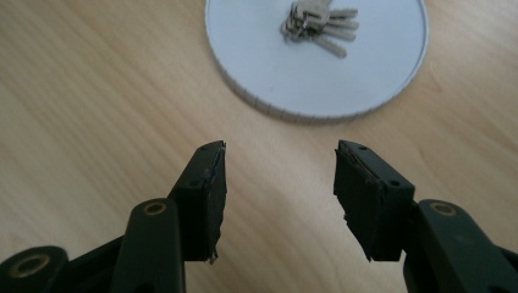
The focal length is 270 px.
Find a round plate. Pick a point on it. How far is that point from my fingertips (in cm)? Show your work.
Where the fingertips would meet: at (279, 161), depth ≈ 11.2 cm
Round plate: at (308, 86), depth ≈ 19.0 cm
Forward = object depth - fingertip depth = 19.0 - 11.2 = 7.8 cm
Right of the fingertips ≈ 2.7 cm
Down from the fingertips ≈ -5.0 cm
Straight-line distance = √(forward² + right² + down²) = √(7.8² + 2.7² + (-5.0)²) = 9.7 cm
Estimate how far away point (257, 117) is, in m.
0.191
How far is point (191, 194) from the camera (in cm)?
7.0
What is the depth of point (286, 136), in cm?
18.9
